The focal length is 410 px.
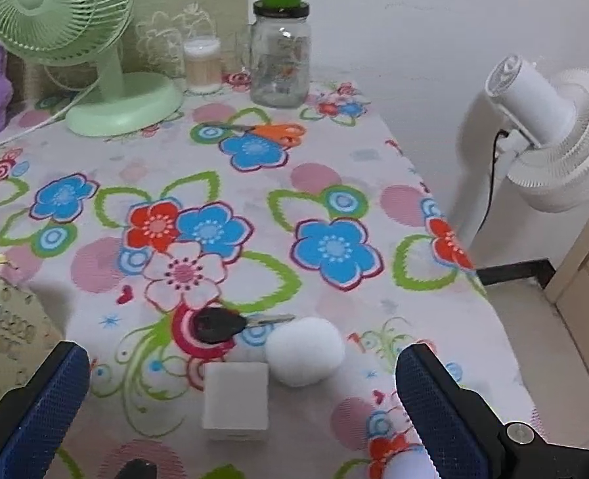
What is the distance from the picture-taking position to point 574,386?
3.310ft

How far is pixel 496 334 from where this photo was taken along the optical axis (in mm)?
298

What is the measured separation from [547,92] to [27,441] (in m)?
0.734

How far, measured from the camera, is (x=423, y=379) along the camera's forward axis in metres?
0.098

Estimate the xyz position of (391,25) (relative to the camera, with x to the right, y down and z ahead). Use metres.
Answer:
(0.175, -0.360, 0.607)

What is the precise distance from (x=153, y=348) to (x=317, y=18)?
0.552 m

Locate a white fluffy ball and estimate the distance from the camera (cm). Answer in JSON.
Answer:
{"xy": [305, 349], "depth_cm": 26.3}

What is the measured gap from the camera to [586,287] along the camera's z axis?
1.066 m

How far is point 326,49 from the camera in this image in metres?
0.623

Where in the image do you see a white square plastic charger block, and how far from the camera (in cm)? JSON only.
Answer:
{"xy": [236, 402], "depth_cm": 22.7}

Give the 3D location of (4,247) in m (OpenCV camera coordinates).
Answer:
(-0.284, 0.009, 0.325)

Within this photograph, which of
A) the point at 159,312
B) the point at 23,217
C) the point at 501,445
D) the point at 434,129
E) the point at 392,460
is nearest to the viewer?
the point at 501,445

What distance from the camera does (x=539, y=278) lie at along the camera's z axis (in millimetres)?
1288

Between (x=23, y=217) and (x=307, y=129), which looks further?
(x=307, y=129)

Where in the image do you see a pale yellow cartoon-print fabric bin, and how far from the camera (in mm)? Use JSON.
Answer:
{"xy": [9, 319], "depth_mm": 193}

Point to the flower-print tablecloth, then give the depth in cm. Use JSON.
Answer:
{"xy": [311, 194], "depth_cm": 40.4}

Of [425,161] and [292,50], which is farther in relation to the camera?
[425,161]

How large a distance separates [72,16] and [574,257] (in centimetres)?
142.9

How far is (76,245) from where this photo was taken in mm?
335

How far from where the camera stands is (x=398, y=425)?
0.802 feet

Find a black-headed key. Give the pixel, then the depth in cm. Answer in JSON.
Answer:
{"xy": [222, 325], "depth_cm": 28.8}

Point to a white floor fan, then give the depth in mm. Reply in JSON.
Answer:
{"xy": [554, 135], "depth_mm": 574}

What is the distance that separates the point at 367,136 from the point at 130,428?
16.31 inches
